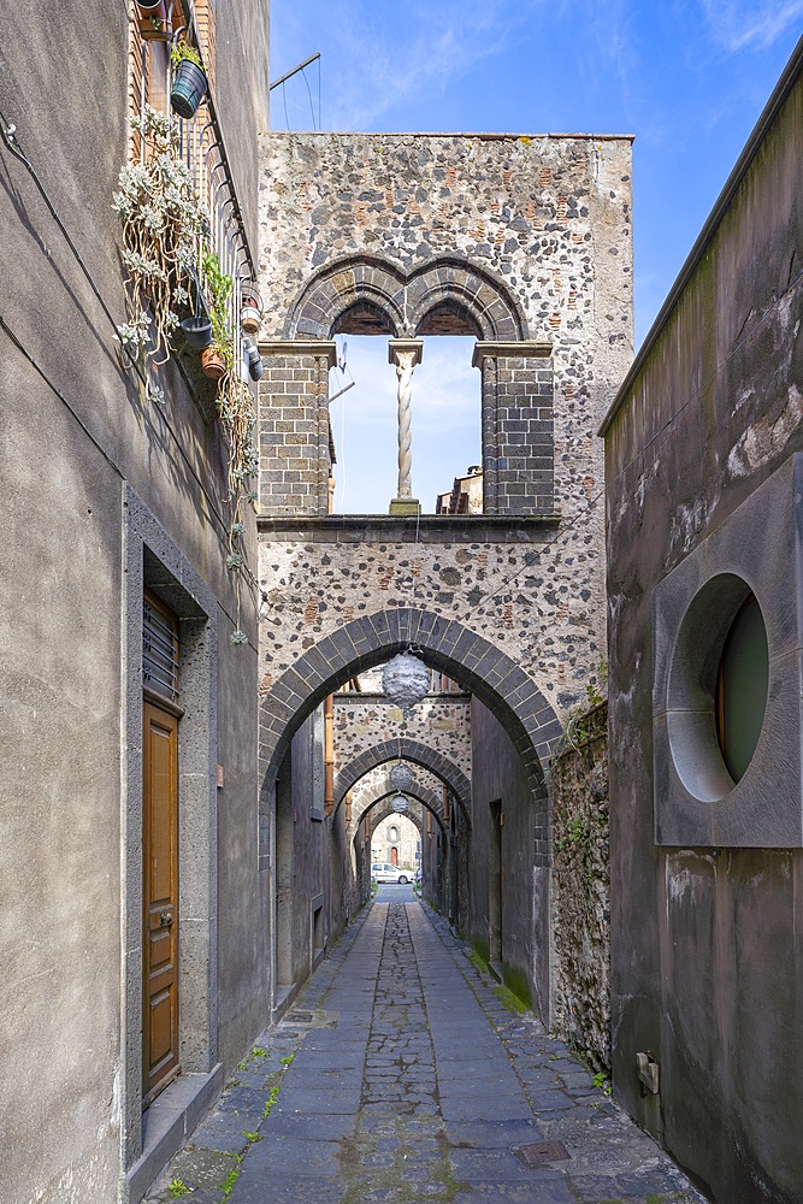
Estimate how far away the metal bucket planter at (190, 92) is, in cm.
450.0
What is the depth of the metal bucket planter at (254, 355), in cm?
659.0
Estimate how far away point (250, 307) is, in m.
6.28
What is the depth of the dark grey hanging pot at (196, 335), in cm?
444.1
